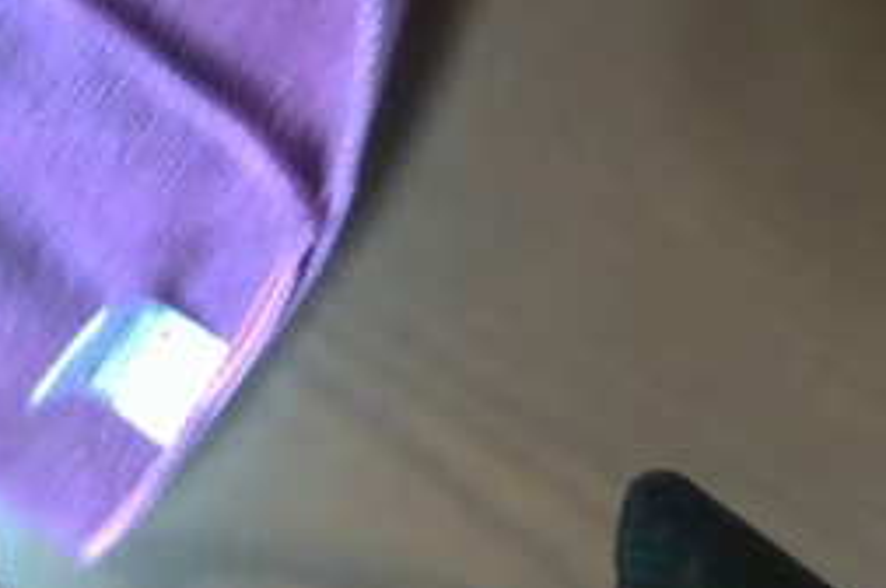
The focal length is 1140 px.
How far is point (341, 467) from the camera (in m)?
0.234
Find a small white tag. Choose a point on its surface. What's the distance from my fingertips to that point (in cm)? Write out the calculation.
Where the fingertips would meet: pixel (284, 562), depth: about 9.5 cm
Small white tag: pixel (145, 358), depth: about 21.9 cm
Ahead = object depth - fingertip depth = 21.9 - 9.5 = 12.4 cm
Right of the fingertips: about -2.7 cm
Down from the fingertips: about 0.6 cm
Straight-line distance = sqrt(ahead^2 + right^2 + down^2) = sqrt(12.4^2 + (-2.7)^2 + 0.6^2) = 12.7 cm
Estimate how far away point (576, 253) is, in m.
0.217
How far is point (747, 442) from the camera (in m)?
0.221
